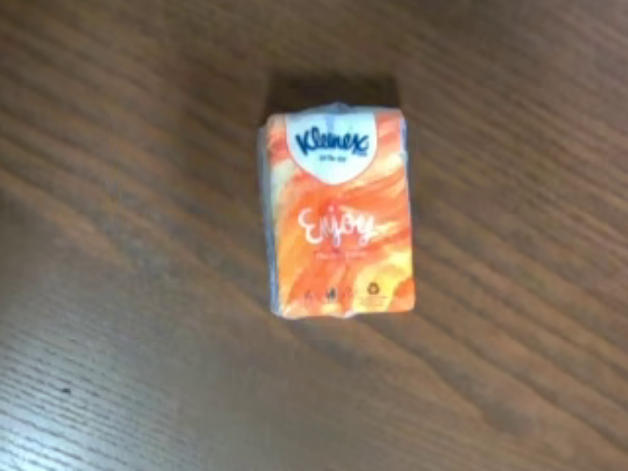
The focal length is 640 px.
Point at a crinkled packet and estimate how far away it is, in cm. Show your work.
Position in the image: (334, 148)
Endpoints: (330, 107), (342, 316)
Apparent span = √((342 − 330)² + (316 − 107)²) = 209 px
Actual span ≈ 7.6 cm
Distance = focal length × actual span / apparent span = 640 × 7.6 / 209 = 23.3 cm
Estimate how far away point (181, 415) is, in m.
0.264
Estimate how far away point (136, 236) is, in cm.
25.5
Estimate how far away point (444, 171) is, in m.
0.263
